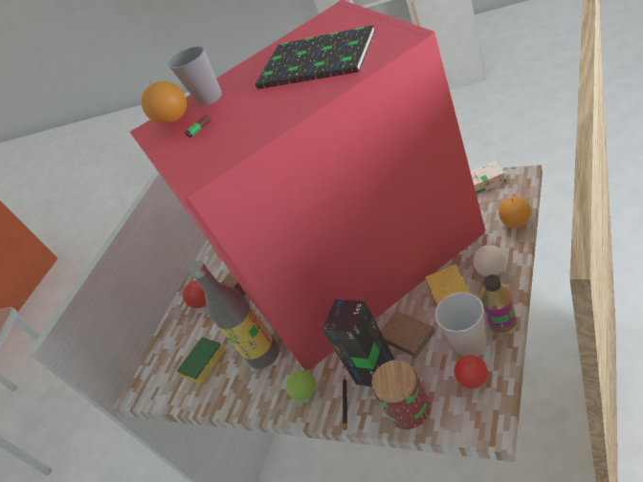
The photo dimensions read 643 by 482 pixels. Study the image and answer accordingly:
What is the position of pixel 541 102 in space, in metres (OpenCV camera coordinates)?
(0.997, -0.628, 2.674)

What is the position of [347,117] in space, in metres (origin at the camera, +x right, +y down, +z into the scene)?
(0.045, -0.209, 1.014)

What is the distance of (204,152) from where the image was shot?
3.338 ft

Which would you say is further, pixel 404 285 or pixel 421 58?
pixel 404 285

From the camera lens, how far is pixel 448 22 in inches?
108.45

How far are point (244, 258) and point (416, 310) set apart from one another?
417 millimetres

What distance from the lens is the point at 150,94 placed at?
1086mm

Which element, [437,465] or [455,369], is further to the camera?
[437,465]

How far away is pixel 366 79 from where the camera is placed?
1.00m

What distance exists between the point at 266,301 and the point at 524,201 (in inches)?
23.81

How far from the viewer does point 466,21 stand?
2739mm

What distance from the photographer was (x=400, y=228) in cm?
120.2

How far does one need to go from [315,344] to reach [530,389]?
0.86 m

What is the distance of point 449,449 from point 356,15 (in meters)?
0.83

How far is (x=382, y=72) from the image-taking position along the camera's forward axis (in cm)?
100.6

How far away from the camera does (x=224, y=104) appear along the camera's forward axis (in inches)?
43.79
